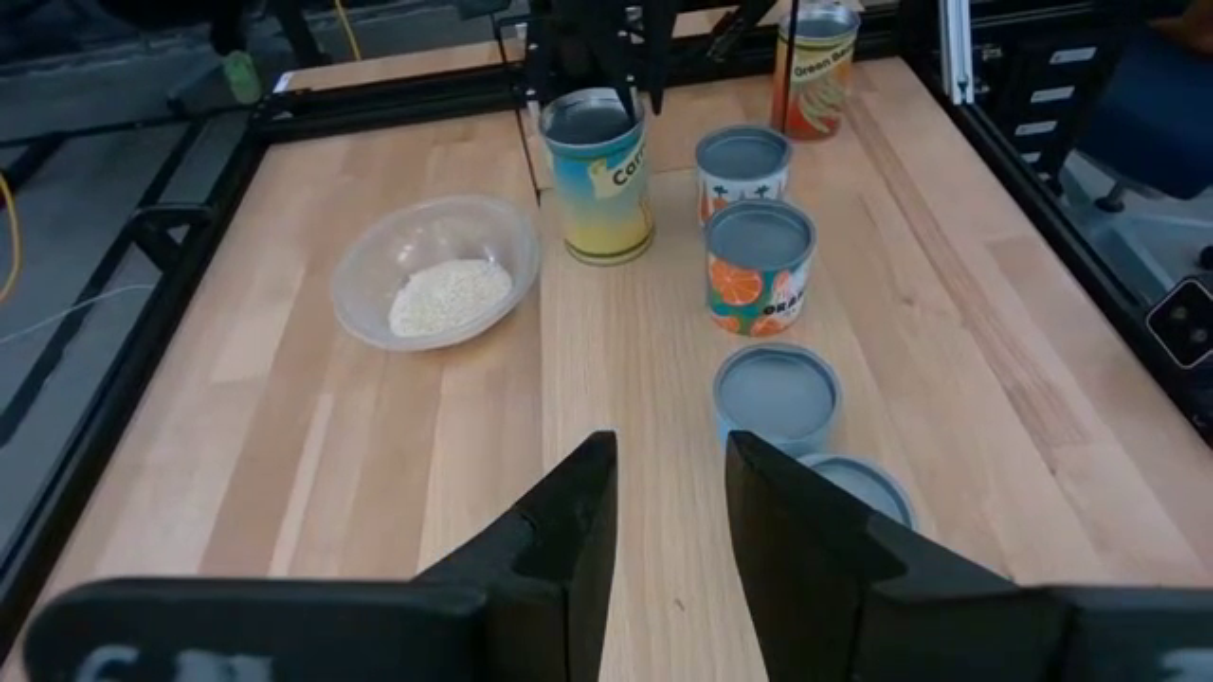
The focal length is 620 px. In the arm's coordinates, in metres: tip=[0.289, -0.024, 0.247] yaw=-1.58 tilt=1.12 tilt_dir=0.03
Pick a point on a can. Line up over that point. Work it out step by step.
Can: at (597, 180)
Where the gripper would land: below the picture
Offset right in the picture: about -0.030 m
Offset up in the picture: about 0.282 m
Picture right, in the arm's axes = (cos(yaw), sin(yaw)) = (cos(-1.58), sin(-1.58)) = (-0.009, -1.000)
Picture up, in the arm's axes = (-sin(yaw), cos(yaw)) = (1.000, -0.009)
Move = offset right * picture right + offset up * picture up = -0.030 * (-0.009, -1.000) + 0.282 * (1.000, -0.009) = (0.282, 0.027) m
New position = tip + move = (0.289, -0.024) + (0.282, 0.027) = (0.571, 0.003) m
Distance to move = sqrt(0.282^2 + 0.027^2) = 0.283 m
Already lined up (within 0.02 m)? 0.283 >= 0.02, so no
